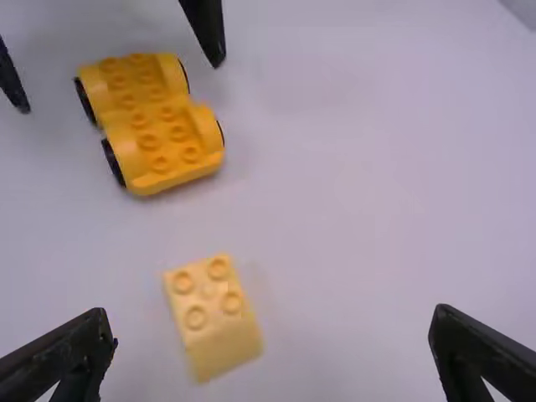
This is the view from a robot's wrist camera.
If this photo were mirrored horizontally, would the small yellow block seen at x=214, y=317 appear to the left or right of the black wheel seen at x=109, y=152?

left

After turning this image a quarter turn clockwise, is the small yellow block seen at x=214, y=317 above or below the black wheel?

below

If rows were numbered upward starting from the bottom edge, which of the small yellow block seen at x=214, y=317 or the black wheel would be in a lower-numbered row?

the small yellow block

